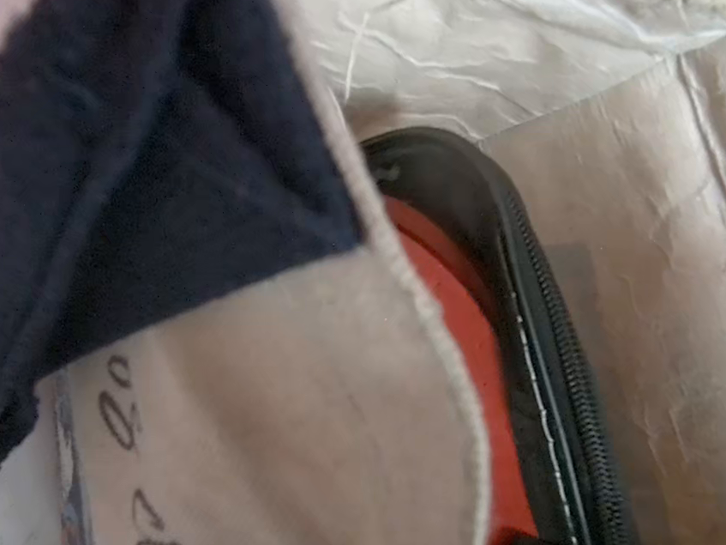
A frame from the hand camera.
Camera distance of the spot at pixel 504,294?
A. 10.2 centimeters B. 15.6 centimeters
B. 15.6 centimeters

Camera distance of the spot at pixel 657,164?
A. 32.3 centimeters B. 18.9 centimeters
B. 18.9 centimeters

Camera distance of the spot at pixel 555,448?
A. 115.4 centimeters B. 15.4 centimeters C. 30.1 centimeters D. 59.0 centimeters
B. 15.4 centimeters

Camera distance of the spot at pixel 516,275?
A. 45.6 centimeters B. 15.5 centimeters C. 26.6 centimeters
B. 15.5 centimeters

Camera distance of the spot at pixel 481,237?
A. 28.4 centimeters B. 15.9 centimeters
B. 15.9 centimeters

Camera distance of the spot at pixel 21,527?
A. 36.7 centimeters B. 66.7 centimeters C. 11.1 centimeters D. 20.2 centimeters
D. 20.2 centimeters

